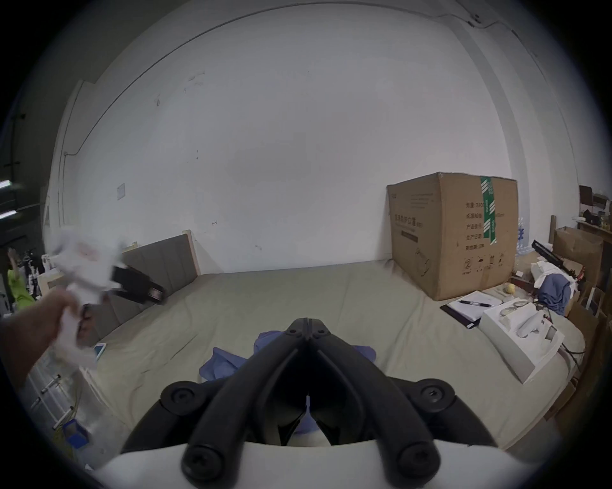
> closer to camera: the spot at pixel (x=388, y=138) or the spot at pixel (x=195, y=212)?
The spot at pixel (x=388, y=138)
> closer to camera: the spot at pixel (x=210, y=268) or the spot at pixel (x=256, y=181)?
The spot at pixel (x=256, y=181)
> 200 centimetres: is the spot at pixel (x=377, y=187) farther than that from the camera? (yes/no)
No
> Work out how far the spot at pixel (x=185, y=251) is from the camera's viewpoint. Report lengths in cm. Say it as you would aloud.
One hundred twenty centimetres
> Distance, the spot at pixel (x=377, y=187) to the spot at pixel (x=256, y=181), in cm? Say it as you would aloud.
Eighty-one centimetres
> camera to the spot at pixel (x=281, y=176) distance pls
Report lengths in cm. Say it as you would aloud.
One hundred thirteen centimetres
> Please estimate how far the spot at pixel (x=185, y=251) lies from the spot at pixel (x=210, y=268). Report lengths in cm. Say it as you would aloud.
Twenty-four centimetres
